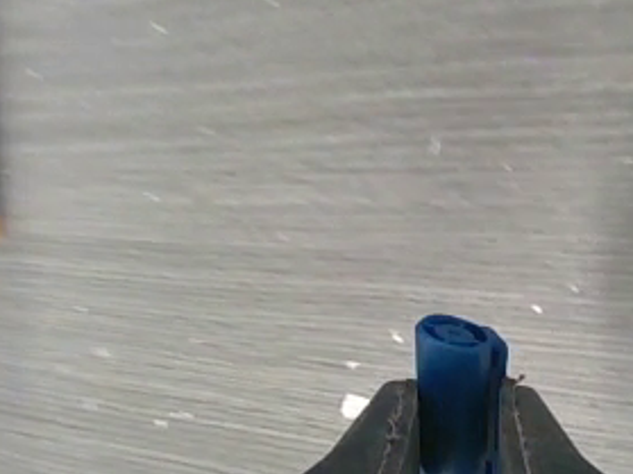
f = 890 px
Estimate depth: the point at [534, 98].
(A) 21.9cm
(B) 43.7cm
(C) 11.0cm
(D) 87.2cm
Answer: A
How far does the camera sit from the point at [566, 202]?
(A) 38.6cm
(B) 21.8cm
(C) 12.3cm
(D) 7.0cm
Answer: B
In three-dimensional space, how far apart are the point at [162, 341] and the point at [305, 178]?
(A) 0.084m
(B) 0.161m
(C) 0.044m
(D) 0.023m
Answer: A
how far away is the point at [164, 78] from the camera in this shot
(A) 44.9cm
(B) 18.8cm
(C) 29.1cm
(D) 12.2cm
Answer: C
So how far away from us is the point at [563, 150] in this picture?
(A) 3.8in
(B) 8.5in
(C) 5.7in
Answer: B
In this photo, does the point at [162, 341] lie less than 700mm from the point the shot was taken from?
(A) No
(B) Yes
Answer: B
